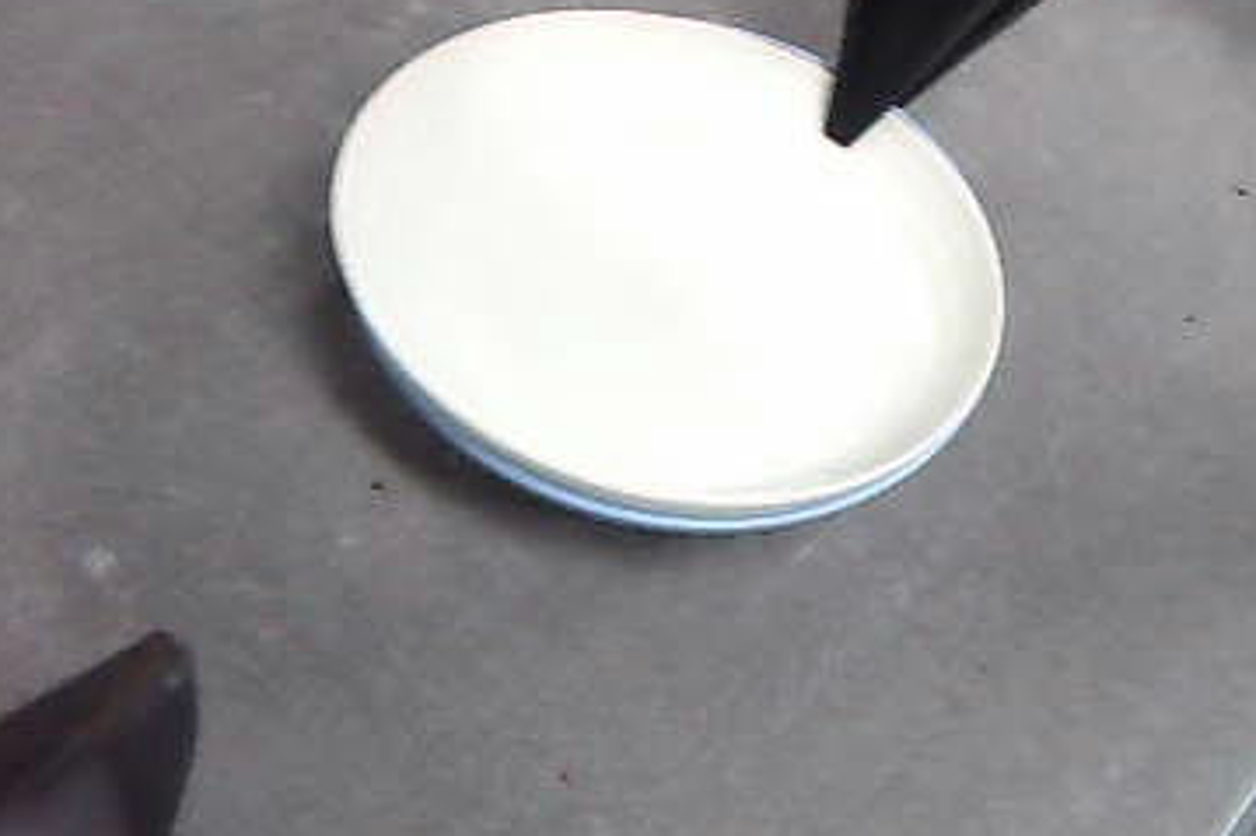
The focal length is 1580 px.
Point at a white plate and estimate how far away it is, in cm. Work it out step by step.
Location: (687, 313)
Opposite edges: (336, 162), (983, 377)
Apparent size = sqrt((983 - 336)^2 + (377 - 162)^2) = 682 px
Physical size: about 21.3 cm
Depth = focal length * physical size / apparent size = 1580 * 21.3 / 682 = 49.3 cm
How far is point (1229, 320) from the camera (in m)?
0.583
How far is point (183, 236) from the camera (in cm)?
53.5
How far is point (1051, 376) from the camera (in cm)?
55.2
